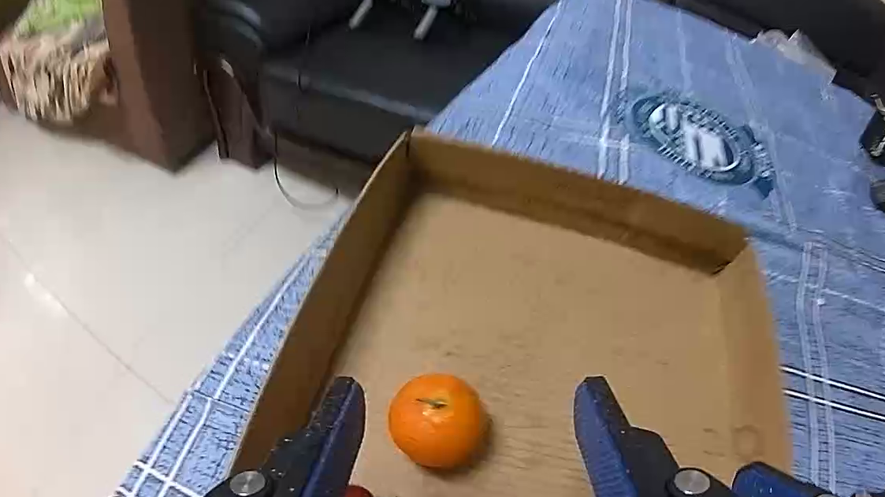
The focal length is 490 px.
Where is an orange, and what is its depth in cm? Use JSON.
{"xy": [434, 420], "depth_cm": 16.2}
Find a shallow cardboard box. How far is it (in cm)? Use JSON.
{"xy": [347, 273], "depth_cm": 20.8}
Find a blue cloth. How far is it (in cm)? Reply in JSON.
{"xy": [867, 298], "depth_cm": 27.5}
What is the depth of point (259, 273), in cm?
116.5
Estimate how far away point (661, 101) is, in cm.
40.2
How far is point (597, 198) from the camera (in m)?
0.253
